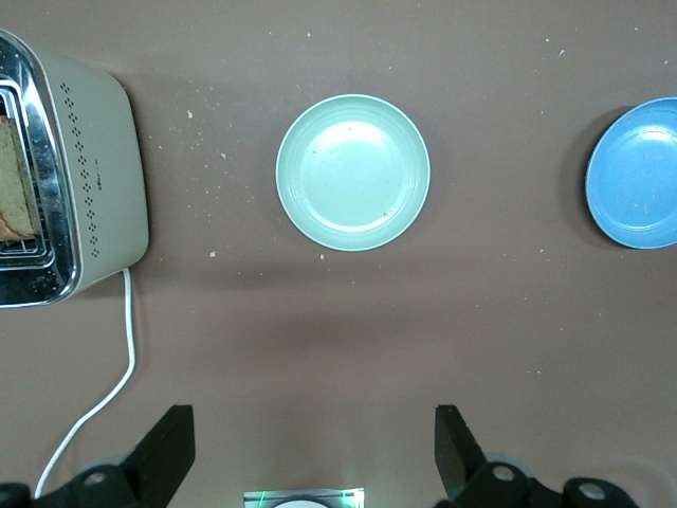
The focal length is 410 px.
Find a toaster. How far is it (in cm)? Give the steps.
Location: (67, 110)
Edges: (74, 60), (74, 293)
Size in the image = 293 − 60 = 233 px
True size ≈ 23.5 cm
Distance from the camera = focal length × true size / size in the image = 410 × 23.5 / 233 = 41.4 cm
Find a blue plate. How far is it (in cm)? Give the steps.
Location: (630, 182)
Edges: (631, 110), (631, 246)
Size in the image = 246 − 110 = 136 px
True size ≈ 18.1 cm
Distance from the camera = focal length × true size / size in the image = 410 × 18.1 / 136 = 54.6 cm
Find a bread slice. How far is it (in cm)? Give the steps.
Location: (17, 227)
Edges: (18, 141), (18, 240)
Size in the image = 240 − 141 = 99 px
True size ≈ 8.8 cm
Distance from the camera = focal length × true size / size in the image = 410 × 8.8 / 99 = 36.4 cm
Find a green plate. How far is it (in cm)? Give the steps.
Location: (353, 163)
Edges: (353, 95), (353, 250)
Size in the image = 250 − 95 = 155 px
True size ≈ 19.8 cm
Distance from the camera = focal length × true size / size in the image = 410 × 19.8 / 155 = 52.4 cm
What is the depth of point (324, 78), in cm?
52.2
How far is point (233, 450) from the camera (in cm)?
64.3
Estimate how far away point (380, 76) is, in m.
0.524
